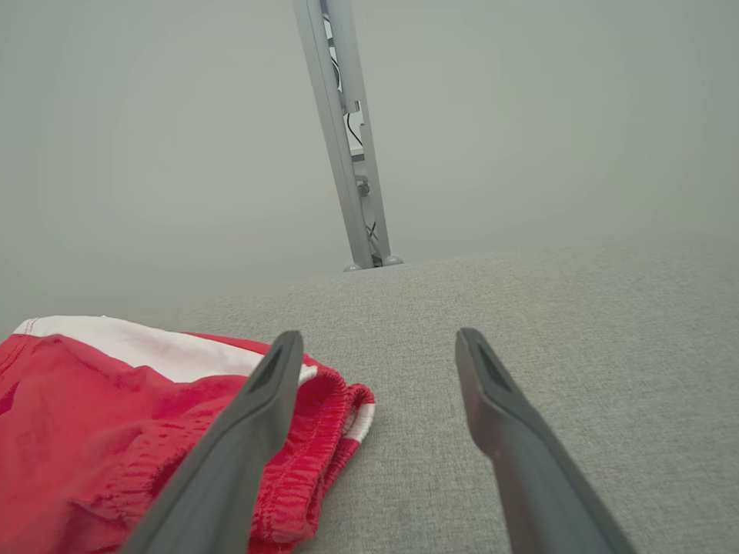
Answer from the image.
From the spot at <34, 89>, how far is the garment seen at <73, 415> (m)? Answer in a sentence.

The distance is about 0.625 m.

Calculate the distance from the spot at <482, 289> to the spot at <381, 434>. In m, please. Tell me briefly.

Somewhere around 0.165 m.

Please give distance of the spot at <237, 528> from the spot at <706, 66>. In m, please. Tell me briefly.

Somewhere around 0.802 m.

Give an estimate of the distance between the spot at <371, 355> and the spot at <230, 254>. In m, please. Tell me briefly.

Approximately 0.524 m.

Estimate the distance between the camera and the garment seen at <73, 415>. In m, please. Tell me briefly.

Roughly 0.223 m from the viewpoint.

